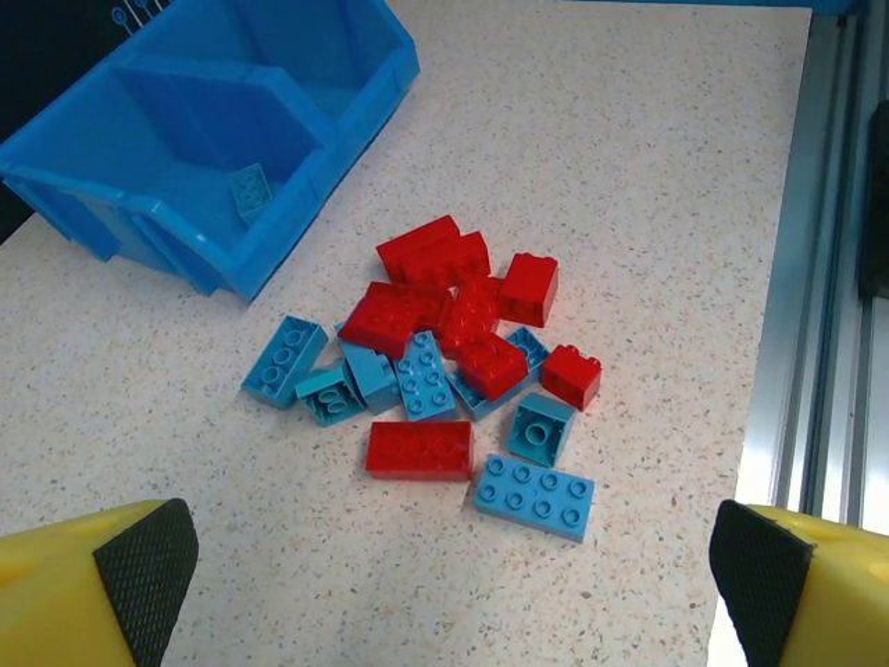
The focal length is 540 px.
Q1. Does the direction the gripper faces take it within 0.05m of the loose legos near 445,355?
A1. no

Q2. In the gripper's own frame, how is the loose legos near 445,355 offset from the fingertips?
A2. left 0.006m, down 0.114m, forward 0.265m

